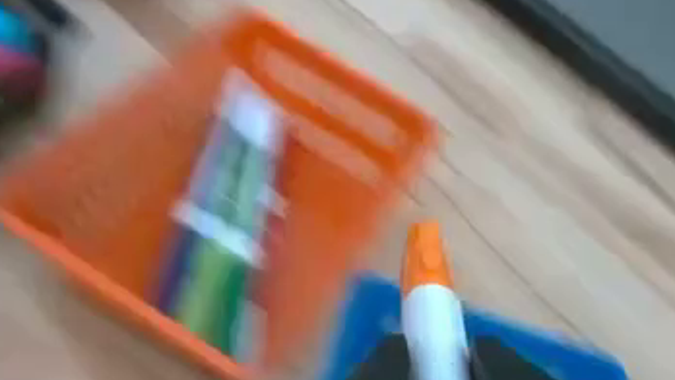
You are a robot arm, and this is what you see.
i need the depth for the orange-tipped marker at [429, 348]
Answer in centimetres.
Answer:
10.0
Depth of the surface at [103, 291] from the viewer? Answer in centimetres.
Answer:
21.5
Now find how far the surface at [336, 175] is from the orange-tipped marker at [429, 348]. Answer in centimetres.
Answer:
23.4
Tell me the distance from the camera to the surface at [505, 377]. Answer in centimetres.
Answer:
8.4
